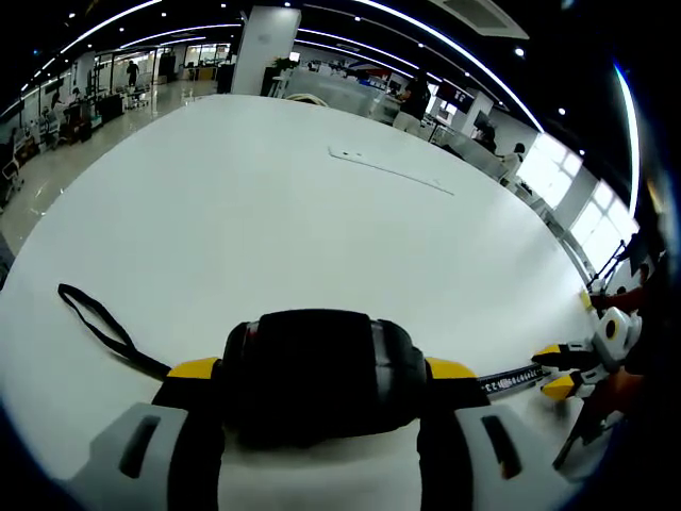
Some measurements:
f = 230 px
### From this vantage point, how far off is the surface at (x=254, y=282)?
0.162 m.

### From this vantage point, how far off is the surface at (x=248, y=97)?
0.664 m.

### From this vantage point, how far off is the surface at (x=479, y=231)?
0.366 m.

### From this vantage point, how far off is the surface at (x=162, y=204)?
0.184 m.

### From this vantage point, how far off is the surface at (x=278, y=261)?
0.182 m.

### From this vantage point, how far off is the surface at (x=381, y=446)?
0.104 m.

